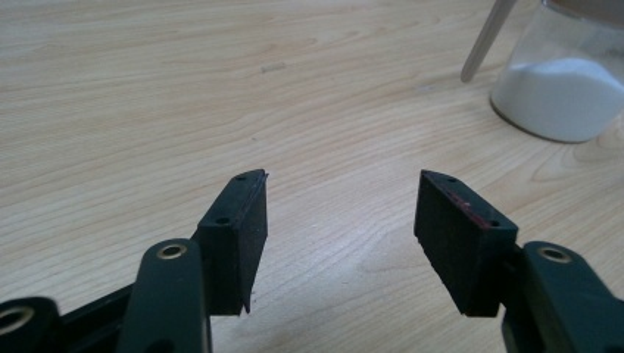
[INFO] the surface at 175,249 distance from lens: 69mm
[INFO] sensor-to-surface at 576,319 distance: 50mm
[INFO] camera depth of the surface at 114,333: 62mm
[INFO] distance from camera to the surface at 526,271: 64mm
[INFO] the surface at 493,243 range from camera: 72mm
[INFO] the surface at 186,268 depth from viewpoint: 62mm
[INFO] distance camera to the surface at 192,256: 65mm
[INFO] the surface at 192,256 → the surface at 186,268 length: 4mm
